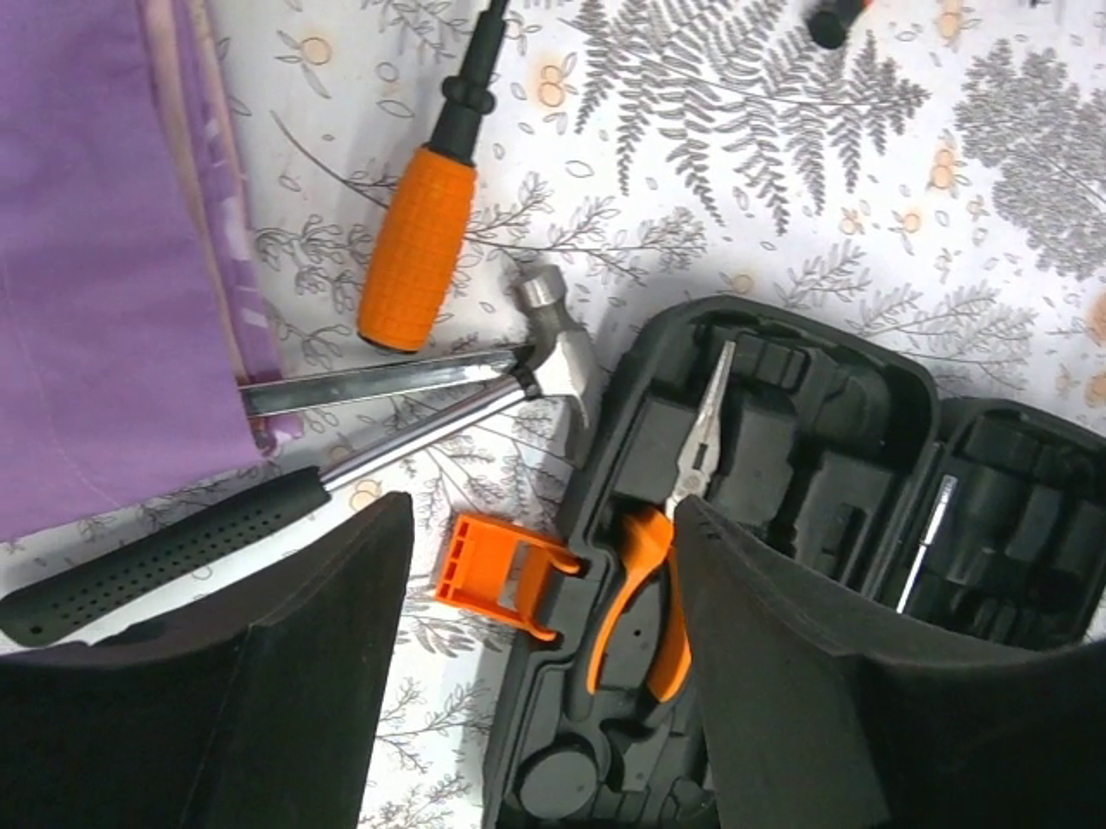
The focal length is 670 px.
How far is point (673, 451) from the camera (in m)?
0.251
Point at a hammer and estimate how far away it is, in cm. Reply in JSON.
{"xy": [40, 613], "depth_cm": 20.9}
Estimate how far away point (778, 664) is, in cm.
8.3
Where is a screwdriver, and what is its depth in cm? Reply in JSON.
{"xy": [412, 263], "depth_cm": 20.7}
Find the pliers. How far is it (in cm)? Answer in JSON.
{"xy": [650, 531], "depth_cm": 25.9}
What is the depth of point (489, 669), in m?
0.281
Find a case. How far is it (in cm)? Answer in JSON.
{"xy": [958, 510], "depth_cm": 31.0}
